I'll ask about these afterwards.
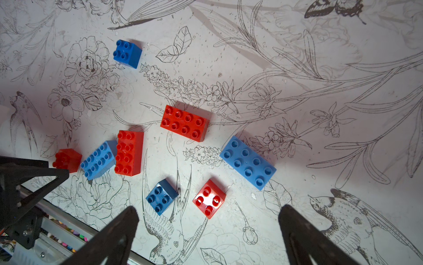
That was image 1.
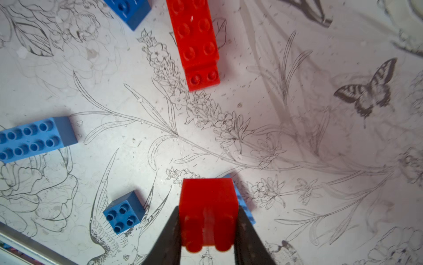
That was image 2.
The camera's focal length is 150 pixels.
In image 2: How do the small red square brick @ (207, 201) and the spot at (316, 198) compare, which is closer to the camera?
The small red square brick @ (207, 201)
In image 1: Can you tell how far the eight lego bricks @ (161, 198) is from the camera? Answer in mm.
Roughly 208 millimetres
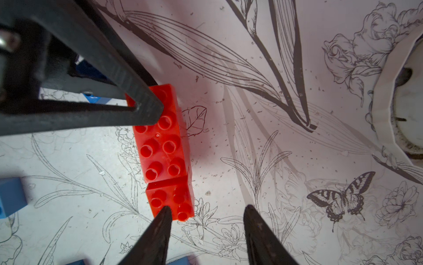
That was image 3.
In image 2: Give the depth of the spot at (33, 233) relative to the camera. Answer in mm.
Roughly 188 millimetres
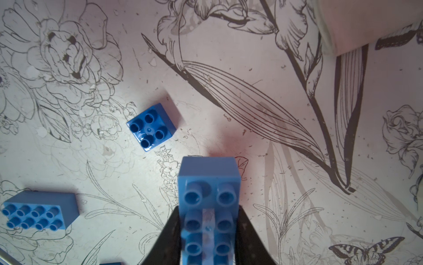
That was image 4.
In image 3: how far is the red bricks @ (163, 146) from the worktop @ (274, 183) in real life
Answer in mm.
Roughly 148 millimetres
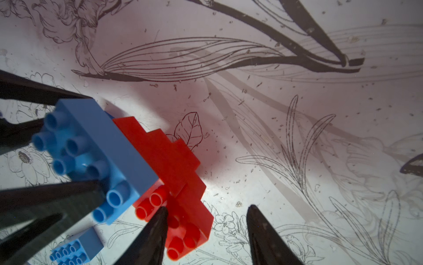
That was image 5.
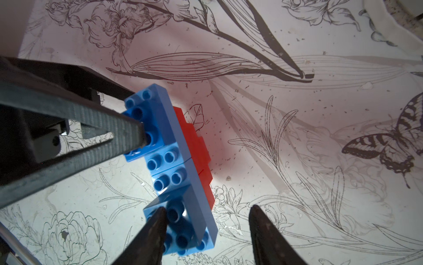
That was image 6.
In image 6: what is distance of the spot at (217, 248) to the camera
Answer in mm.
Roughly 189 millimetres
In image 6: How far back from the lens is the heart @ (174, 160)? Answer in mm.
Roughly 109 millimetres
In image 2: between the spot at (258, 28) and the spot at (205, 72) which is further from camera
The spot at (258, 28)
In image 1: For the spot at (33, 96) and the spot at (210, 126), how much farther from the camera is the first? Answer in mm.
Roughly 96 millimetres
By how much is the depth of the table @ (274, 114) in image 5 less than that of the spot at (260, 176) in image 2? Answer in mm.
76 millimetres
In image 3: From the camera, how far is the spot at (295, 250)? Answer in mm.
Roughly 200 millimetres
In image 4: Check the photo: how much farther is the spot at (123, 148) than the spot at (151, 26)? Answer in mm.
Roughly 32 millimetres
